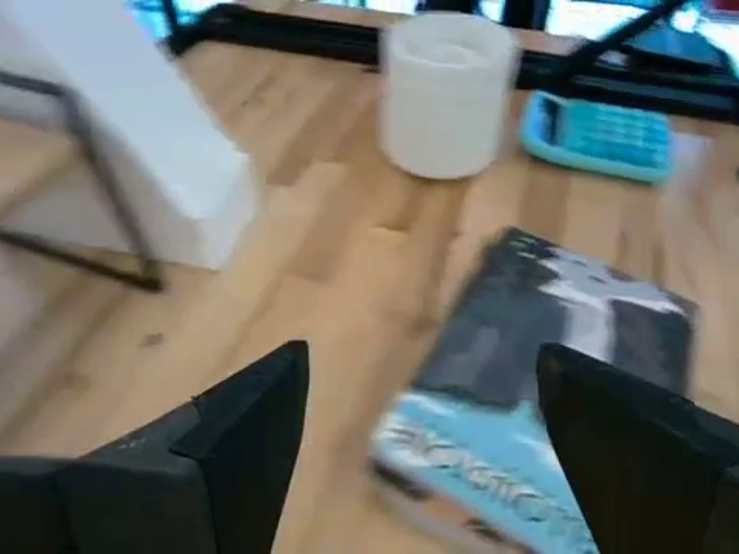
**Give the depth of point (x=168, y=86) relative to the camera.**
15.1 inches

**What's the depth to point (x=607, y=151)?**
20.1 inches

**Give me the range from the camera to point (x=11, y=53).**
11.9 inches

**Checking: how far is point (x=473, y=519) from my camera right now?**
10.7 inches

**Guess how far point (x=5, y=277) is from the lens.**
16.8 inches

